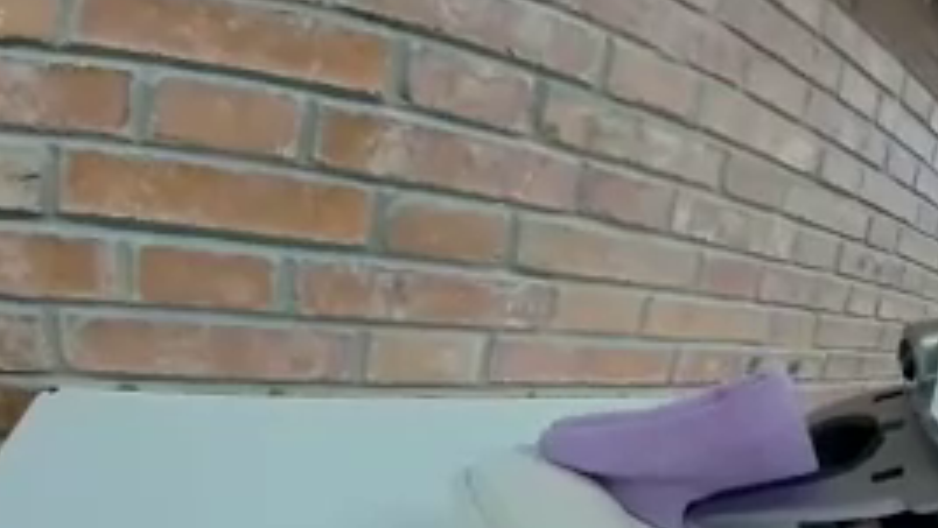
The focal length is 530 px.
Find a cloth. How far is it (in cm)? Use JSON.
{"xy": [687, 445], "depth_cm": 22.4}
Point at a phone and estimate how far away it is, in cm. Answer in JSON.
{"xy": [540, 508], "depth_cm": 21.7}
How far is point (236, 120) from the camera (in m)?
0.34
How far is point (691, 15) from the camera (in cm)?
48.8
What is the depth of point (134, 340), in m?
0.34
